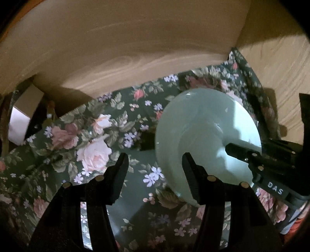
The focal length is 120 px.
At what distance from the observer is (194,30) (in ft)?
0.52

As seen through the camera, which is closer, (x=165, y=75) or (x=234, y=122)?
(x=234, y=122)

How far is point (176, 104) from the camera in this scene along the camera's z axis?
0.451 feet

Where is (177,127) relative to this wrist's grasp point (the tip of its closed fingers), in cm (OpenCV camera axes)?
(2.9, -3.2, 1.8)

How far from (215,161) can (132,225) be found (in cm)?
14.3

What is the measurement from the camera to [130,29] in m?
0.13

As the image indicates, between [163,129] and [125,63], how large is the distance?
13.0 centimetres

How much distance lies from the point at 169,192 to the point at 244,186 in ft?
0.32

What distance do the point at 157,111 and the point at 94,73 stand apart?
0.407 ft

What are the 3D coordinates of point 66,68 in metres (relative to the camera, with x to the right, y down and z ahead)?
(-0.134, -0.086, 0.128)

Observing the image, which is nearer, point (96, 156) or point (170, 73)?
point (96, 156)

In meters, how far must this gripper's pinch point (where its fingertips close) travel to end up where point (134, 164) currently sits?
0.04

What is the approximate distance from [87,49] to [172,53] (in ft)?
0.49

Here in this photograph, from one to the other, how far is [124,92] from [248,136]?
0.21m

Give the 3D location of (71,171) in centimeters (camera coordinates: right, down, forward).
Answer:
(-12.0, 6.7, 13.1)

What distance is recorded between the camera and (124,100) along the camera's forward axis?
0.20 m

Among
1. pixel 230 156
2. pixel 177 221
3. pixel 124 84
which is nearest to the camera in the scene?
pixel 177 221

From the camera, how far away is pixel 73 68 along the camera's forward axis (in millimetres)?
136

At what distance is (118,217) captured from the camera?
0.364 feet

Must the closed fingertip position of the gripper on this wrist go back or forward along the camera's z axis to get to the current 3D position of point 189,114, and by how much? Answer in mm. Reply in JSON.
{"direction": "forward", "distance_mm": 21}

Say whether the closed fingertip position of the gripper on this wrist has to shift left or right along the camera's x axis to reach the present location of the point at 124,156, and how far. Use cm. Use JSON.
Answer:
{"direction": "left", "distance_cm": 2.8}

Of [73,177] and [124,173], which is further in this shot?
[73,177]

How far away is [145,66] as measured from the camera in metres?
0.20

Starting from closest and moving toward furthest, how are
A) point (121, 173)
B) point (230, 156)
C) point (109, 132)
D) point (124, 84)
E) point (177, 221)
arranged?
point (121, 173) < point (177, 221) < point (230, 156) < point (109, 132) < point (124, 84)

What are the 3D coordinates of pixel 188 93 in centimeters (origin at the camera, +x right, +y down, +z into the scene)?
(4.0, -3.9, 13.9)

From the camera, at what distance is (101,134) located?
0.550ft

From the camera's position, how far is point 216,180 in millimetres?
68
